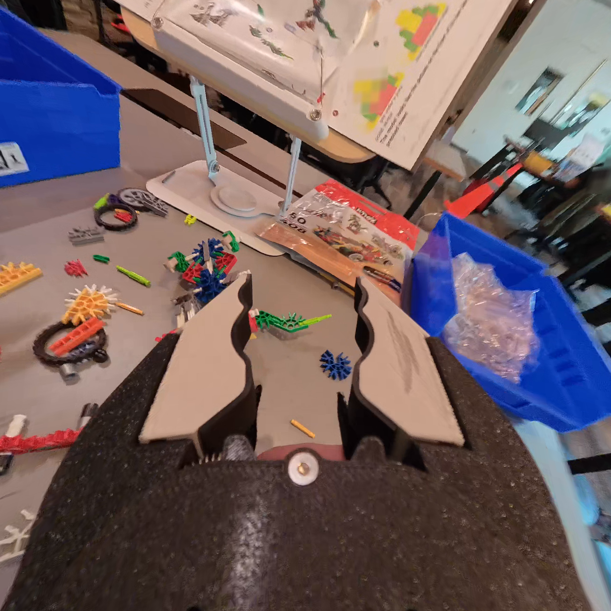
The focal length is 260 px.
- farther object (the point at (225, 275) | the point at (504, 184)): the point at (504, 184)
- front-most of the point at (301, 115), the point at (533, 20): the point at (301, 115)
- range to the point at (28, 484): 0.16 m
